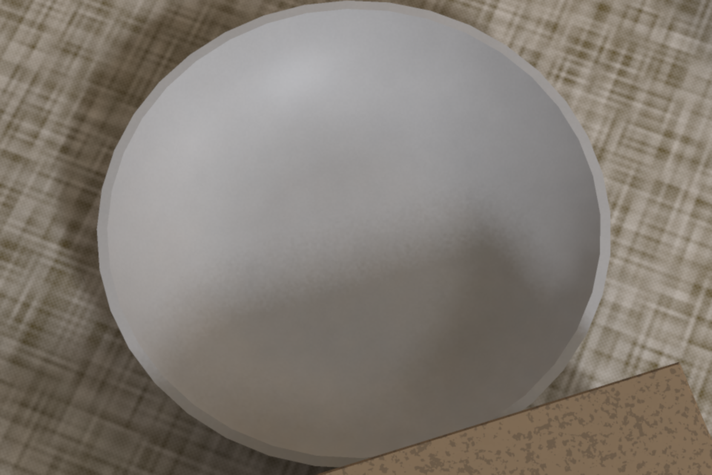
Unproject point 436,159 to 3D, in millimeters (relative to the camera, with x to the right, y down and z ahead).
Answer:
(25, -24, 591)

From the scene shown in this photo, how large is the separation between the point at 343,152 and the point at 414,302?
0.181 ft

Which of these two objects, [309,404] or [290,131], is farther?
[290,131]

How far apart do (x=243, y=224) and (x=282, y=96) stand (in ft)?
0.140

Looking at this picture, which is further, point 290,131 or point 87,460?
point 290,131

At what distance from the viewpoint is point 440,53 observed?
1.925 feet

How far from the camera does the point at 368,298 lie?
0.572 m

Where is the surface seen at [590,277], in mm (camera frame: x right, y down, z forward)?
(68, 11, 549)

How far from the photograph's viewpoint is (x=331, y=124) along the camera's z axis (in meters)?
0.594

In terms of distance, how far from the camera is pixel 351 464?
1.517ft

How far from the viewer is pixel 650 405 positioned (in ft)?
1.535

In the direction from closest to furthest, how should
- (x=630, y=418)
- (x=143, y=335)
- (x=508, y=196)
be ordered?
(x=630, y=418), (x=143, y=335), (x=508, y=196)

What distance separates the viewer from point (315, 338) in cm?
56.7

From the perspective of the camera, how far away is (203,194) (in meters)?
0.582

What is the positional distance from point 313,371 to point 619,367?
0.092 m

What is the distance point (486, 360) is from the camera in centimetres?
55.7

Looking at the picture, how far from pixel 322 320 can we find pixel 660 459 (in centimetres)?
13.9
